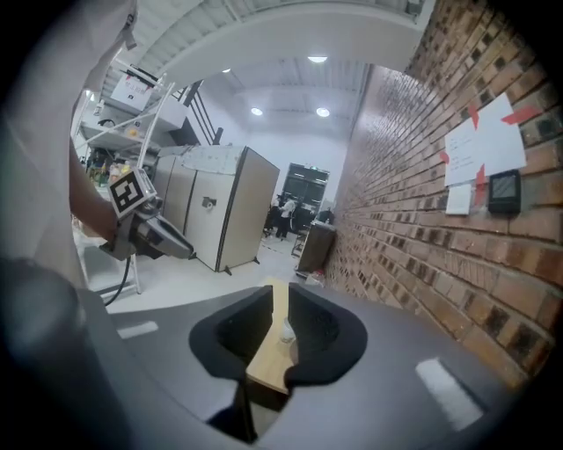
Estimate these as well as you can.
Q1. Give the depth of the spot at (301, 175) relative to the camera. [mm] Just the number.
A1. 5518

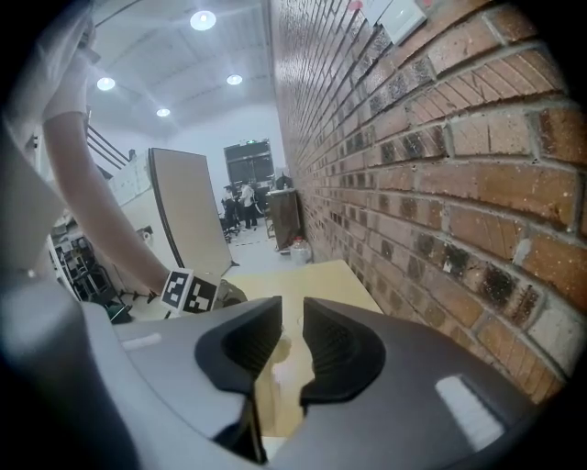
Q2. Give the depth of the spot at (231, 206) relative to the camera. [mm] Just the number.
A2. 4017

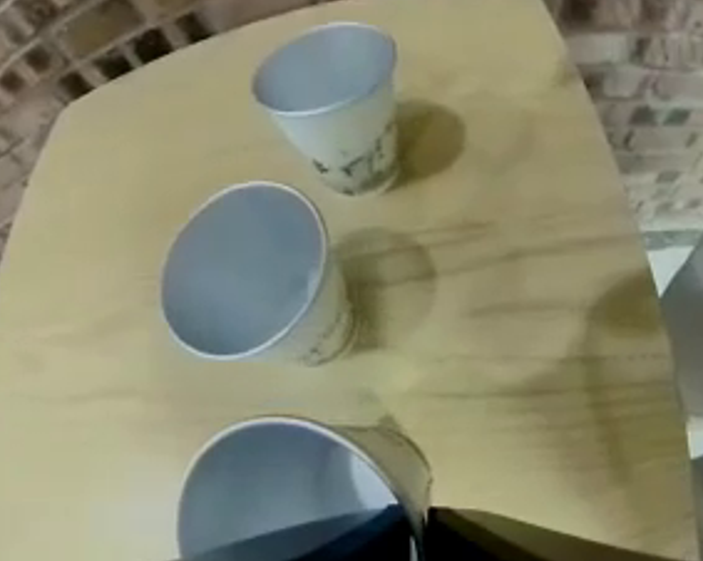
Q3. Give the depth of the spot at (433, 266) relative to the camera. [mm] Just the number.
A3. 216

